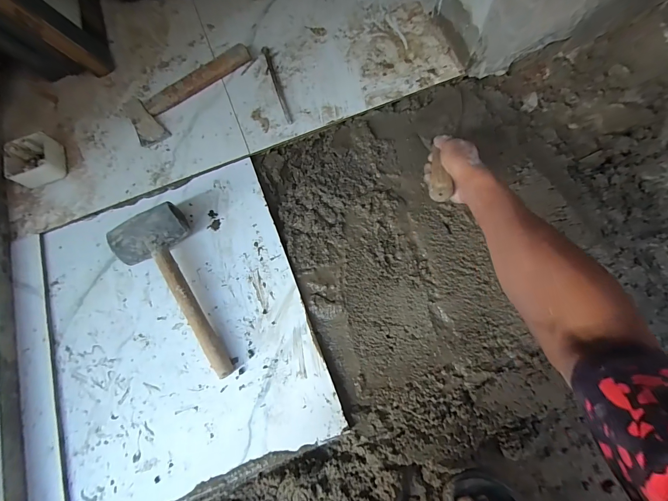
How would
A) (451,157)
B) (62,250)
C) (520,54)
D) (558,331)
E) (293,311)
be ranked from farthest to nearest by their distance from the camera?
(520,54), (62,250), (293,311), (451,157), (558,331)

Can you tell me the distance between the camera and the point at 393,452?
45.8 cm

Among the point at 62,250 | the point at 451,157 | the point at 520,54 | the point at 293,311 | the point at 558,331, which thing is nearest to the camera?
the point at 558,331

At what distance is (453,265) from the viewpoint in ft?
1.76

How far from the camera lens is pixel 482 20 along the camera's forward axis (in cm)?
55.2

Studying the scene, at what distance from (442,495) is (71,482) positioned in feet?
1.78

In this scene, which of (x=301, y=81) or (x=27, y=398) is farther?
(x=301, y=81)

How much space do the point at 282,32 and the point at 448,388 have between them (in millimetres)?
772

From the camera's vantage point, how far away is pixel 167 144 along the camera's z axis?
620 millimetres

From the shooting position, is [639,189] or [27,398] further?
[639,189]

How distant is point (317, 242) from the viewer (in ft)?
1.83

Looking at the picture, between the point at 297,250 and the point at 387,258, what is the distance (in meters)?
0.15

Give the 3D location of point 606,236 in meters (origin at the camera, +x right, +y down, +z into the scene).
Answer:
(0.461, -0.024, 0.549)

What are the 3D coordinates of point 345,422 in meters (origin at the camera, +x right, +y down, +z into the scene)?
(0.017, 0.251, 0.465)

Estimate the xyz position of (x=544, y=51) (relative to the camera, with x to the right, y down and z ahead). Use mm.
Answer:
(447, -424, 689)

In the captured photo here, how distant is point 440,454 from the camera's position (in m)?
0.47

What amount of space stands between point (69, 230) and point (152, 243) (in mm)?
212

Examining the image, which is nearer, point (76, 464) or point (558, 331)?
point (558, 331)

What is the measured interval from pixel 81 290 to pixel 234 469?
1.299 feet

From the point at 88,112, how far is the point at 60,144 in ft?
0.31

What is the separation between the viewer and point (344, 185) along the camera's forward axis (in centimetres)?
58.5

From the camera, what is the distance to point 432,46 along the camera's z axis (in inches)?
25.95

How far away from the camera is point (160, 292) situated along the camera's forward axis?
0.54 meters
